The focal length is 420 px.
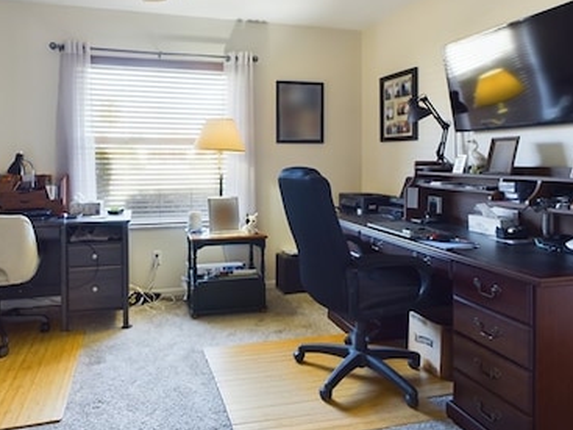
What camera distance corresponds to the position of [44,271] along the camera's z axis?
316 centimetres

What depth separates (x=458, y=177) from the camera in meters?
2.79

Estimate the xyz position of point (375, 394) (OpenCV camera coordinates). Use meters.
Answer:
(0.43, 0.89, 2.40)

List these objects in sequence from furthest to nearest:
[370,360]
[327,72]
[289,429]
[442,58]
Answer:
[327,72] → [442,58] → [370,360] → [289,429]

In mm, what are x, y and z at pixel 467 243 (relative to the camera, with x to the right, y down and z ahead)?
(880, 114, 2285)

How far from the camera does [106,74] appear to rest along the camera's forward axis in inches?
130

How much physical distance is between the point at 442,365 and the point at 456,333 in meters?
0.52

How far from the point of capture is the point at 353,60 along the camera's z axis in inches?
162

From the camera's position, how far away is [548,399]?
180cm

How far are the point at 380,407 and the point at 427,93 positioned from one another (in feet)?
7.30

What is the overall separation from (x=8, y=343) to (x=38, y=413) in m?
0.93

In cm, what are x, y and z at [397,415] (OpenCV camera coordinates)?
(50, 91, 223)

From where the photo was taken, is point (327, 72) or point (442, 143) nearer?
point (442, 143)

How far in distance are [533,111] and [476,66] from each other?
453 mm

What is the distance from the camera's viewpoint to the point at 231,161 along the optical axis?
3746 millimetres

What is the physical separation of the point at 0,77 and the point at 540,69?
145 inches

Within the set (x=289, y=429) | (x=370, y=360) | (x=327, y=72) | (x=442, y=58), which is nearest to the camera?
(x=289, y=429)

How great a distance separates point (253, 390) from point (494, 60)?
7.45ft

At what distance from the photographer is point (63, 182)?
3.09 m

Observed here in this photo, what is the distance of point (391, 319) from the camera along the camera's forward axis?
3.01 meters

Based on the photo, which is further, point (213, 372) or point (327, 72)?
point (327, 72)

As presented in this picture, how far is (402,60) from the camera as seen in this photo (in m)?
3.58

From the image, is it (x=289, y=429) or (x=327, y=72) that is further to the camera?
(x=327, y=72)
